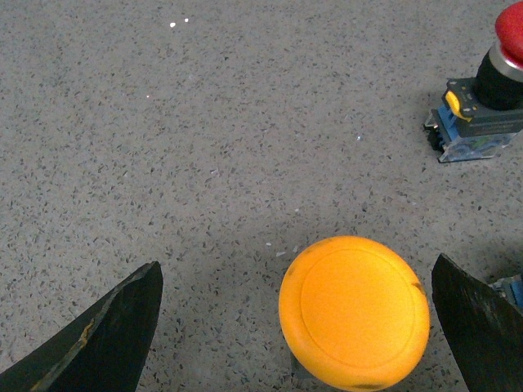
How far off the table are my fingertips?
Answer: 0.059 metres
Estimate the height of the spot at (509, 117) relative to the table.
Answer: 0.037 metres
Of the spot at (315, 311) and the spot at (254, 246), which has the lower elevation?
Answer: the spot at (254, 246)
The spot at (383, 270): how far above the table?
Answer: 0.075 metres
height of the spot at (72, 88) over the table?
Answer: 0.000 metres
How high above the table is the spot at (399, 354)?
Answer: 0.075 metres
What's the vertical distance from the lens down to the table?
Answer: 0.159 metres
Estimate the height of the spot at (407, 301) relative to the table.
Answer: 0.075 metres
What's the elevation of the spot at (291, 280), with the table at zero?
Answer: 0.074 metres
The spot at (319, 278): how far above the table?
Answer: 0.075 metres
